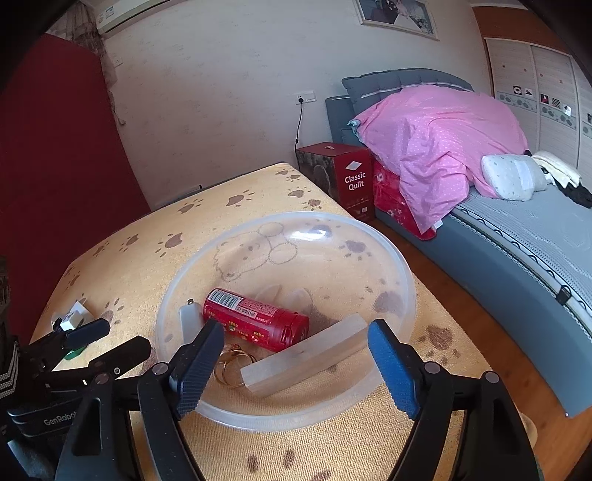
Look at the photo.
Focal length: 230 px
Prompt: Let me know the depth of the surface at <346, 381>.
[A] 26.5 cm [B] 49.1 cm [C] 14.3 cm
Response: [C] 14.3 cm

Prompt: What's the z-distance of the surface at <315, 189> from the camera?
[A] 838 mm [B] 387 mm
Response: [B] 387 mm

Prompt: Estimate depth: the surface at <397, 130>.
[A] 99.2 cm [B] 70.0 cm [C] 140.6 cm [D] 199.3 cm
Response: [A] 99.2 cm

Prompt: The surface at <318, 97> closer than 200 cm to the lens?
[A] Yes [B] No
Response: [A] Yes

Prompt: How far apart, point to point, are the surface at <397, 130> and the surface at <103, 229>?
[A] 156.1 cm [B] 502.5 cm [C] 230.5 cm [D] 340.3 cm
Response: [A] 156.1 cm

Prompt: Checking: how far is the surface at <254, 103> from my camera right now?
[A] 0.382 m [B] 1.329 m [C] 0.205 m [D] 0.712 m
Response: [B] 1.329 m

